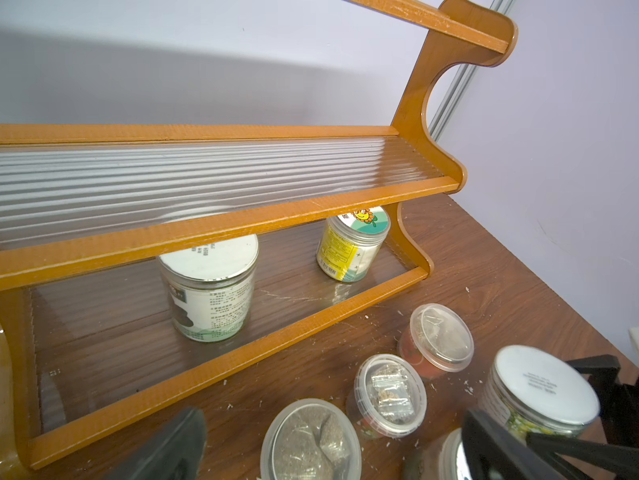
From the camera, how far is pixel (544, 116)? 54.9 centimeters
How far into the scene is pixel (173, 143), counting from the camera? 25.6 centimeters
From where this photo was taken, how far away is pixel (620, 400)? 24.3 centimeters
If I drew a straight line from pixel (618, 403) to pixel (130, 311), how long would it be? 50.4 centimeters
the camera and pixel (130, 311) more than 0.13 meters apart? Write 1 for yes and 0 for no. 1
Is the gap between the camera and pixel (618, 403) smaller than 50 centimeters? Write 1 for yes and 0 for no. 1
